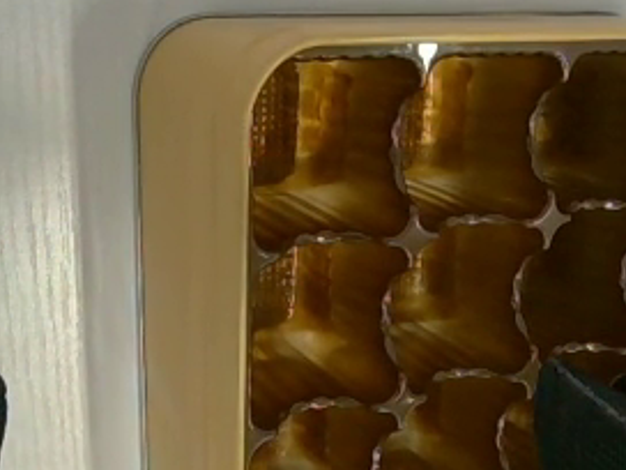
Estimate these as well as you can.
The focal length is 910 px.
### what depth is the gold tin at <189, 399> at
~214 millimeters

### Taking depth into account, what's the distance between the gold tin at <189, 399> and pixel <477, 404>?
~90 millimeters

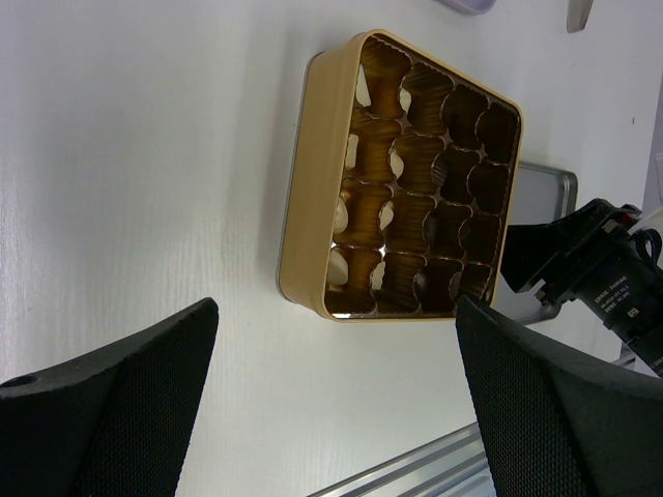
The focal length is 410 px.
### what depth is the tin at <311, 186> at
~261 millimeters

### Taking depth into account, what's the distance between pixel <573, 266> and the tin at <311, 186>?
~228 millimeters

